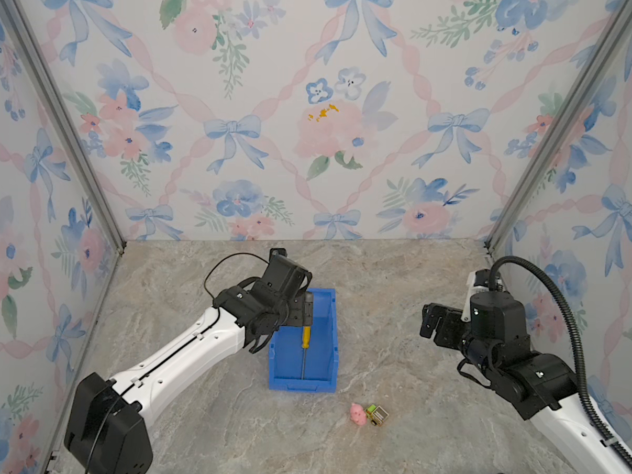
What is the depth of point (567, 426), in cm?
46.4
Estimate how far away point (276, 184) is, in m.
1.105
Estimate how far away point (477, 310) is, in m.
0.558
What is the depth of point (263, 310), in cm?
56.6
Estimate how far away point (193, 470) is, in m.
0.819
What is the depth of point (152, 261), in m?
1.188
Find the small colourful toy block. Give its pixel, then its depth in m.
(376, 415), 0.852 m
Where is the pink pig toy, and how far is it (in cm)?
(357, 413), 86.1 cm
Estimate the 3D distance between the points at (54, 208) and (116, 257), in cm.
34.3
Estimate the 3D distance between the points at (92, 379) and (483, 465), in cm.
78.8
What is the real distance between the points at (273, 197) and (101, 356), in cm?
63.0
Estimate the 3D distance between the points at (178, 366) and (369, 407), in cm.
53.5
